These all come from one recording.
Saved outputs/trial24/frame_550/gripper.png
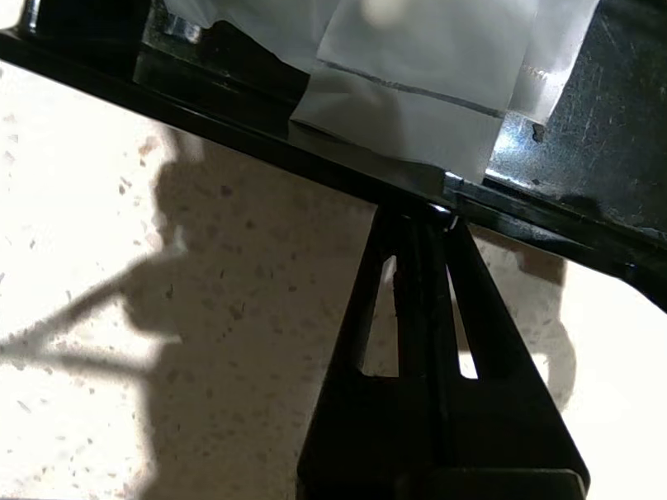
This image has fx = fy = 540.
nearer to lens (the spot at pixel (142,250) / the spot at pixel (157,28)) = spot at pixel (157,28)
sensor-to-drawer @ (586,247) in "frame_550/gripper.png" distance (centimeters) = 12.6
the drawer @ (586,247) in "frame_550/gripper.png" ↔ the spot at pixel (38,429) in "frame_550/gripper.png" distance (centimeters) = 17.9
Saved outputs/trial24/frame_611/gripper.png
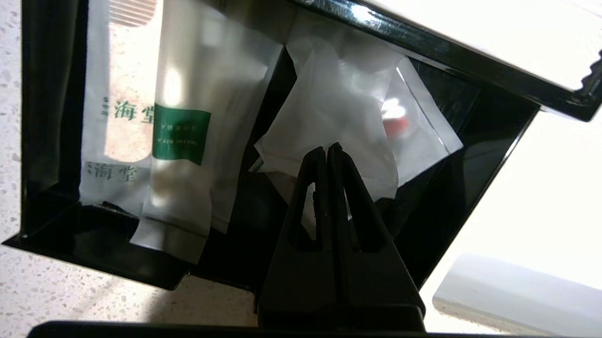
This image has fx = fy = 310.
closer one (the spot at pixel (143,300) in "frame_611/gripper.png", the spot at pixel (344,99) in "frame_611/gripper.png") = spot at pixel (344,99) in "frame_611/gripper.png"
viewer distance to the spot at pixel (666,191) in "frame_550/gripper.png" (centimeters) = 12.9
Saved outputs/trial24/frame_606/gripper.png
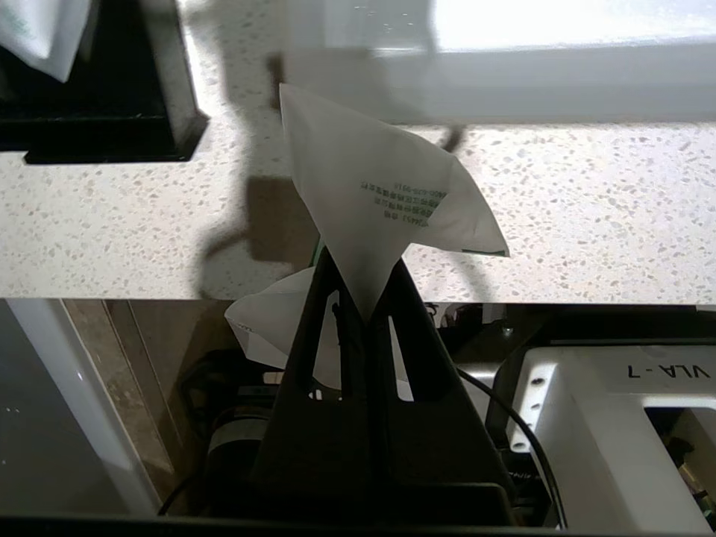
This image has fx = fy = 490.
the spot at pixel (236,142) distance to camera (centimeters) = 27.7
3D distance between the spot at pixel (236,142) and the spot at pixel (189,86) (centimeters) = 3.9
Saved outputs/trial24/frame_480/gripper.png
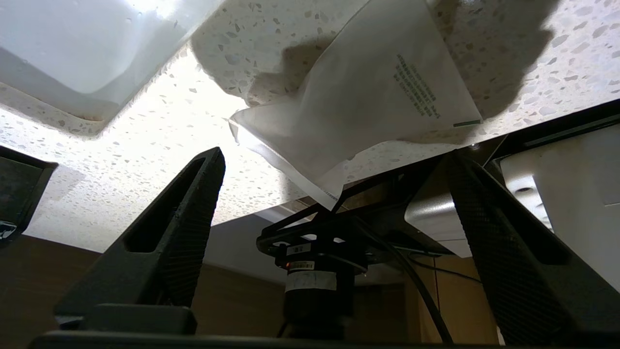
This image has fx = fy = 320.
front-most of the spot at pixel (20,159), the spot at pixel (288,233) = spot at pixel (20,159)
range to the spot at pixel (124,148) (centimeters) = 19.3
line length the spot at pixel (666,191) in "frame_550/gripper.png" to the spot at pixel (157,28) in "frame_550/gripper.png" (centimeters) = 13.3
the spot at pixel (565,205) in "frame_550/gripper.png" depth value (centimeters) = 13.5
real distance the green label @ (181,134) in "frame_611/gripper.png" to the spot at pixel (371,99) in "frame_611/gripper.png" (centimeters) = 9.4
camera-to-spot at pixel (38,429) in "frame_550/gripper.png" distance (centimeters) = 18.5
